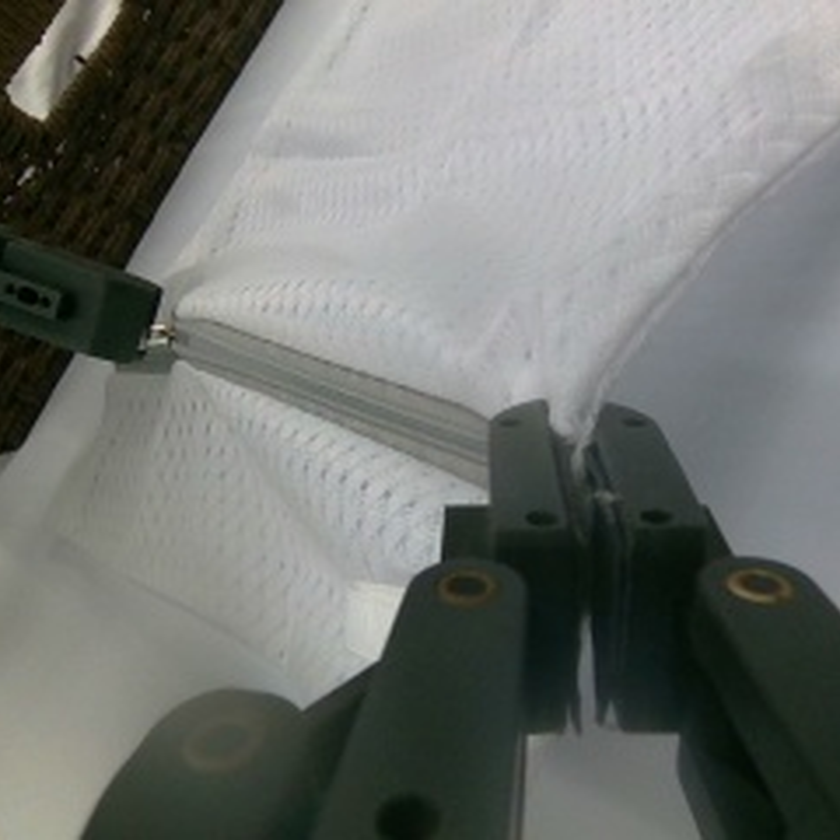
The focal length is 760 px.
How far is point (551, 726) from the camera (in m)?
0.080
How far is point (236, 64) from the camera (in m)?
0.422
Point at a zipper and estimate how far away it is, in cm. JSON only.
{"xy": [320, 386], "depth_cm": 20.2}
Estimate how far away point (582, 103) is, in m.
0.222
